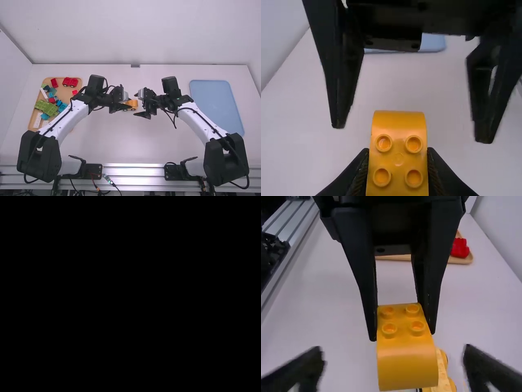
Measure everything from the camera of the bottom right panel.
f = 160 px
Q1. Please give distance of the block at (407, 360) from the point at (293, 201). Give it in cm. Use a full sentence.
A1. The actual distance between the block at (407, 360) and the point at (293, 201) is close to 75 centimeters.

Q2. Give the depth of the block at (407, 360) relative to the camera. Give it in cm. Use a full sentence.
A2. The block at (407, 360) appears at a camera distance of 8 centimeters.

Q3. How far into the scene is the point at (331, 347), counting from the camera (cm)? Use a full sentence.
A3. The point at (331, 347) sits 30 centimeters from the camera.

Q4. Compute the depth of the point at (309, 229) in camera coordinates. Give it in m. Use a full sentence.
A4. The estimated depth of the point at (309, 229) from the camera is 0.54 meters.

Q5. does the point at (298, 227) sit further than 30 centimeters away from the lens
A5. Yes

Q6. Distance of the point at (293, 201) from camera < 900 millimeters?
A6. Yes

